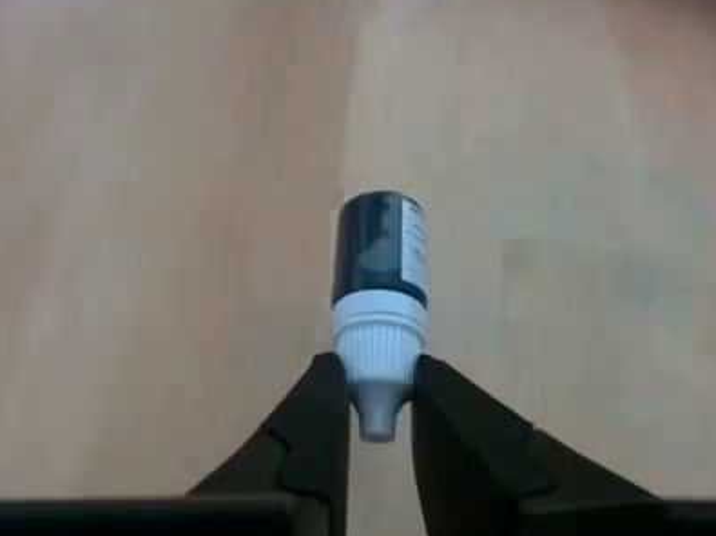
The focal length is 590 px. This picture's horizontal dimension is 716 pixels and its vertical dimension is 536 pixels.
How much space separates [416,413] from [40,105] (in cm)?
16.3

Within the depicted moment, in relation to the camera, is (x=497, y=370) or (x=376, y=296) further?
(x=497, y=370)

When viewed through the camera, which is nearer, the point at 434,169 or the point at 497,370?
the point at 497,370

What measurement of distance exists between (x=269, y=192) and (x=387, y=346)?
83 millimetres

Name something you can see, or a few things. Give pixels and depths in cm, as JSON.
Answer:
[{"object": "small bottle", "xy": [383, 279], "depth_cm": 10.7}]

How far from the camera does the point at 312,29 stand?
0.707 ft

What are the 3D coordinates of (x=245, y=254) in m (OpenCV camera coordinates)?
(-0.031, -0.004, 0.157)

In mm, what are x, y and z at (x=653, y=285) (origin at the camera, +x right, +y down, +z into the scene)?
(78, 5, 161)

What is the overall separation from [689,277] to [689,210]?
0.025 m

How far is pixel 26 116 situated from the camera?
0.593 feet

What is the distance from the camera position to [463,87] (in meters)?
0.202

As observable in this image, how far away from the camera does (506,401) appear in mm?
139

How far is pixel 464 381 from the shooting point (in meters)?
0.092

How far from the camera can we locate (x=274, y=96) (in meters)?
0.194

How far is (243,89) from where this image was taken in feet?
0.638

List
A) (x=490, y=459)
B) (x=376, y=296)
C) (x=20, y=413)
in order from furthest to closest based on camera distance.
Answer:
(x=20, y=413) → (x=376, y=296) → (x=490, y=459)

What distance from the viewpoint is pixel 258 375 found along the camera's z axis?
5.42 inches

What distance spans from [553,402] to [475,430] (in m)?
0.072
